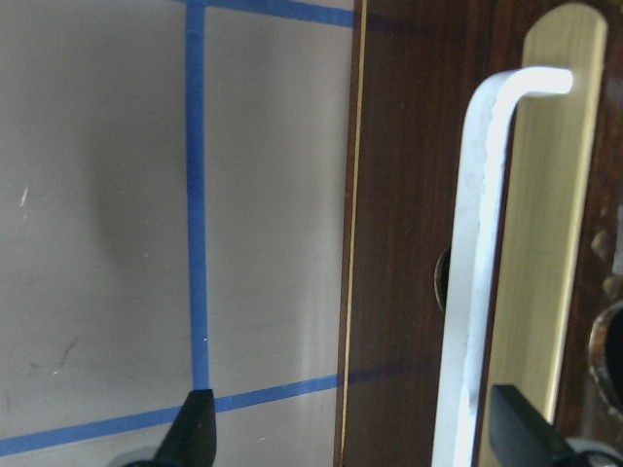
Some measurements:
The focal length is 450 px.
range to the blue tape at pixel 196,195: 259 millimetres
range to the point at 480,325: 148 millimetres
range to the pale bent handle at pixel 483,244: 143 millimetres
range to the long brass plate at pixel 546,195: 149 millimetres
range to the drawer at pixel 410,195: 232 millimetres
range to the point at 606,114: 135 millimetres
